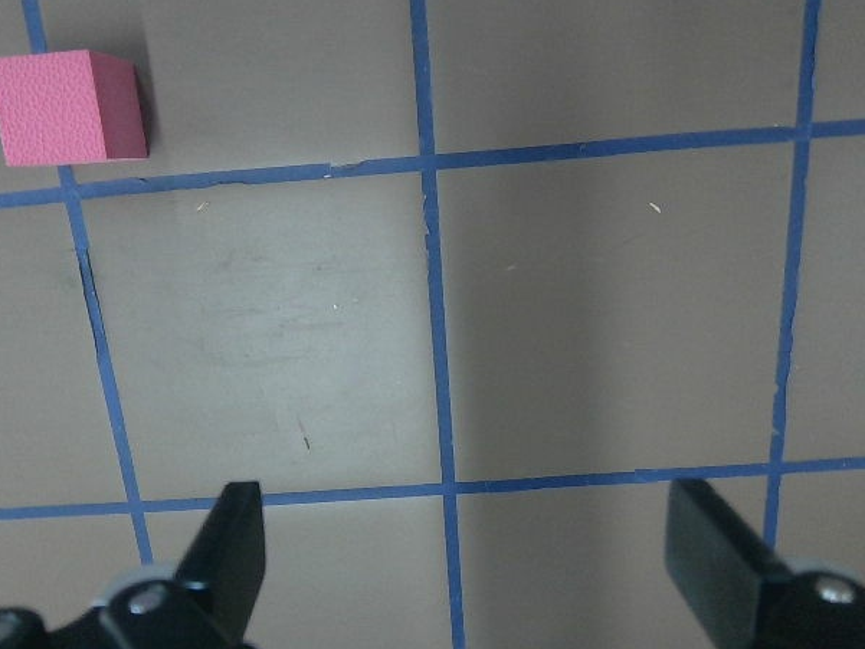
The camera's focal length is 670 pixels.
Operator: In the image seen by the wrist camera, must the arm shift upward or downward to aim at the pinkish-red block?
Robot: Up.
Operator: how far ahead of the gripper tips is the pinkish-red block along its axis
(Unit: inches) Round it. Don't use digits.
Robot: Nine inches.
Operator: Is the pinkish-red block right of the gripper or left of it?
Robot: Left.
